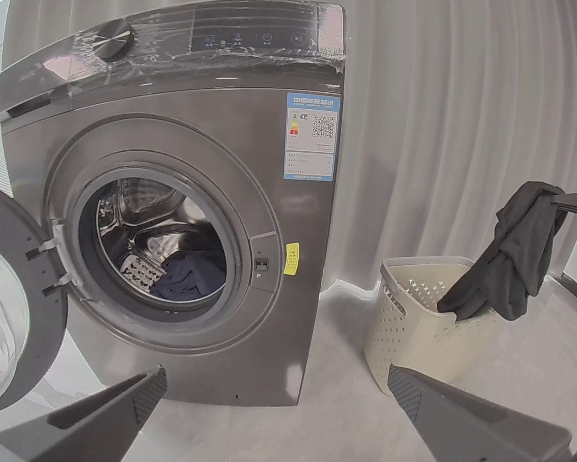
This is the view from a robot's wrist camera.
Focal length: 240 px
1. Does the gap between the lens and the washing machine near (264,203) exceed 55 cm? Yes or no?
No.
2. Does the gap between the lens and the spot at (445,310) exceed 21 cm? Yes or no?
Yes.
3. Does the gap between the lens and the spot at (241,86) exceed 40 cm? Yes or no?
No.
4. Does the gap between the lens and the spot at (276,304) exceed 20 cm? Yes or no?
Yes.
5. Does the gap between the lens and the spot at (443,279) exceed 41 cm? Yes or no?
Yes.
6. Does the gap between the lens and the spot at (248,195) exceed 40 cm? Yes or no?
No.
